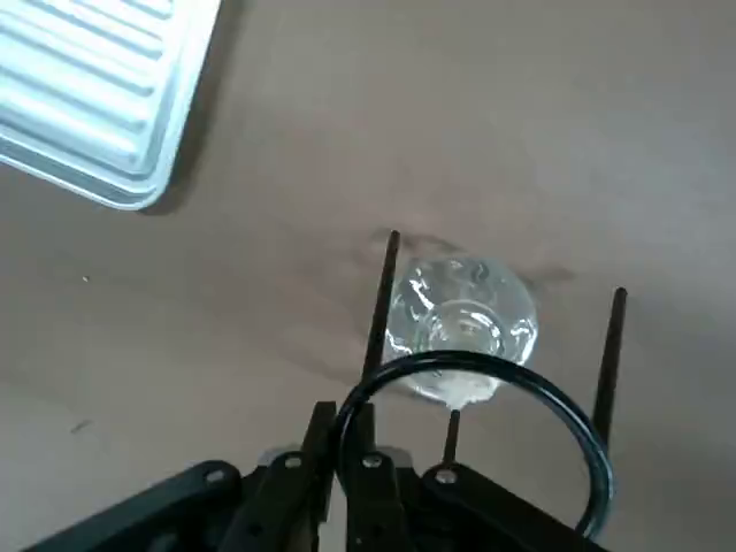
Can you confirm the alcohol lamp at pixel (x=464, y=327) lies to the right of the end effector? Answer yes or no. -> Yes
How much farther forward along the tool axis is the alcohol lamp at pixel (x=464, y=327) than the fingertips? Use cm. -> 5.2 cm
